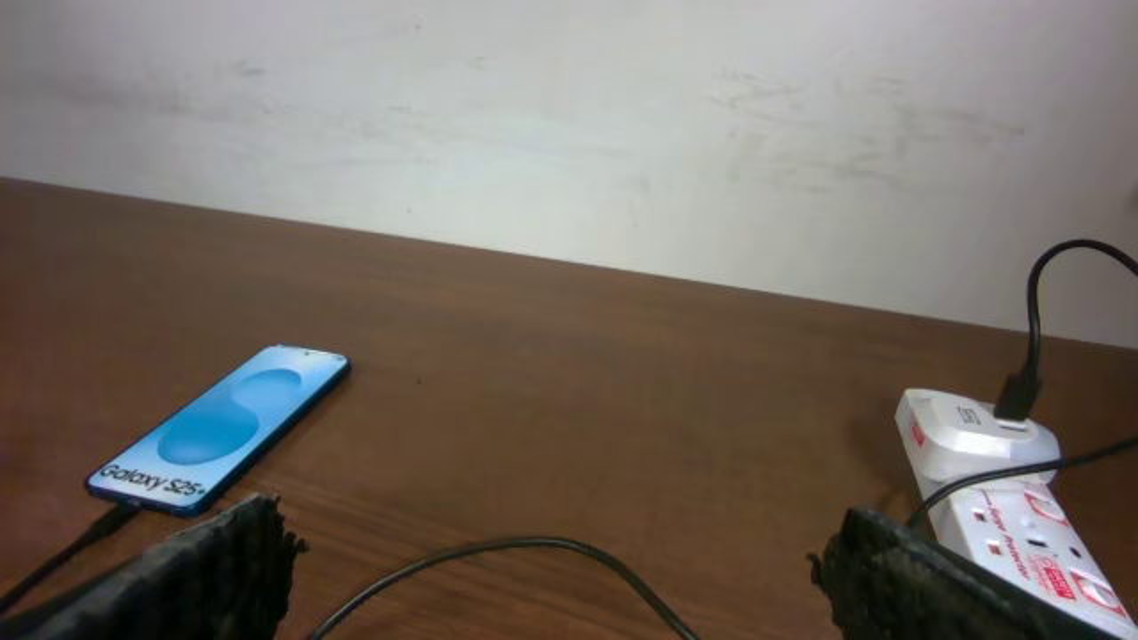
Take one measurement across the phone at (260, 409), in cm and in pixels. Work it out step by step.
True size ≈ 15.9 cm
Edges: (131, 504), (338, 353)
Apparent size = √((338 − 131)² + (504 − 353)²) = 256 px
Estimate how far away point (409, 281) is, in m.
0.584
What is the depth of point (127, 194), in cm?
77.8
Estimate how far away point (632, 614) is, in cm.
27.3
